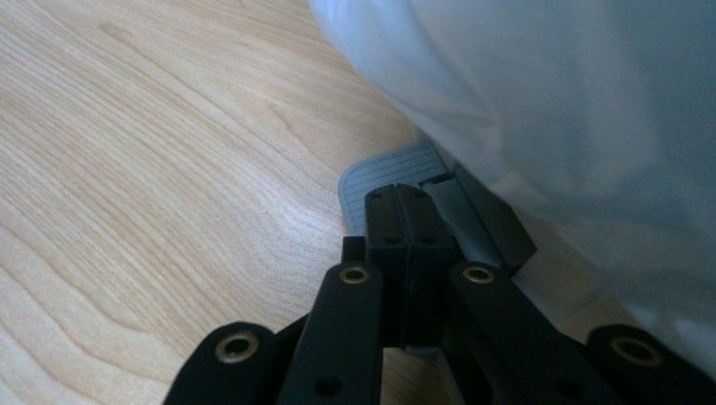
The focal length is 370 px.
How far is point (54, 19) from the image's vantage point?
199 mm

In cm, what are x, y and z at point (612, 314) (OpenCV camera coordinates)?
(6.8, 3.0, 9.7)

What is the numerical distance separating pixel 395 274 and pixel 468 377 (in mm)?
23

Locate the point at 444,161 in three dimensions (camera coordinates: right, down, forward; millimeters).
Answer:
(27, -13, 115)

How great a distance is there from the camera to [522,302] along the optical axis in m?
0.065

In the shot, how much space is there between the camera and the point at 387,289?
0.255 feet

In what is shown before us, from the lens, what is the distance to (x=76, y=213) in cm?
13.2

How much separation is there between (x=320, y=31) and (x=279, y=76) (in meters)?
0.042

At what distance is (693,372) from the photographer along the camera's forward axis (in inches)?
2.05

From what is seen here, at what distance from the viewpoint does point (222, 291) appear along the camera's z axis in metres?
0.118

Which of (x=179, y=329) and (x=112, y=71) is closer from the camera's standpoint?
(x=179, y=329)

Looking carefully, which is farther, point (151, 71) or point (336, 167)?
point (151, 71)

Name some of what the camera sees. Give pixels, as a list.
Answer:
- grey pedal (380,183)

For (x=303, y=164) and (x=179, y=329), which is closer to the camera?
(x=179, y=329)

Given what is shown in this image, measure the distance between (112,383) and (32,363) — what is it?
0.97 inches

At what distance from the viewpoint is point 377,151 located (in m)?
0.152

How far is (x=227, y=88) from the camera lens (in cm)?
17.1

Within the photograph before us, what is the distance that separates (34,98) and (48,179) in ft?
0.173
